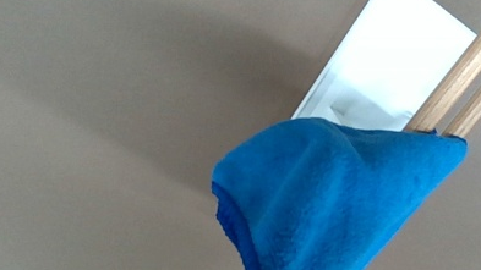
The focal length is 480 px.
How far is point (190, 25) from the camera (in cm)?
37.0
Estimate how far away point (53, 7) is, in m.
0.349
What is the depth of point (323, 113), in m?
0.411
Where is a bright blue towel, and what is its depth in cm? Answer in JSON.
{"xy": [316, 193], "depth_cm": 16.1}
